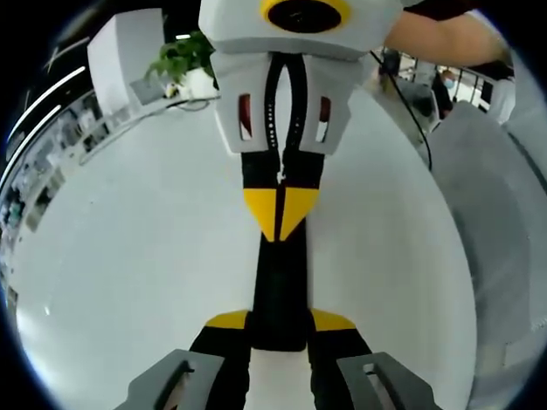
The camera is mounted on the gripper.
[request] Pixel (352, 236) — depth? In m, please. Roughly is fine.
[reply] Along the camera's viewing axis, pixel (352, 236) is 0.16 metres out.
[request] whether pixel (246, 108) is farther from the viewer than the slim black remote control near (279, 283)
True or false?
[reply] false
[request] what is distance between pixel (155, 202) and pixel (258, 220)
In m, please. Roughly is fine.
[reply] From pixel (155, 202) to pixel (258, 220) it is 0.17 metres.
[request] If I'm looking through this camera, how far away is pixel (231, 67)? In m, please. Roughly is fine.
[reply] Pixel (231, 67) lies at roughly 0.08 metres from the camera.
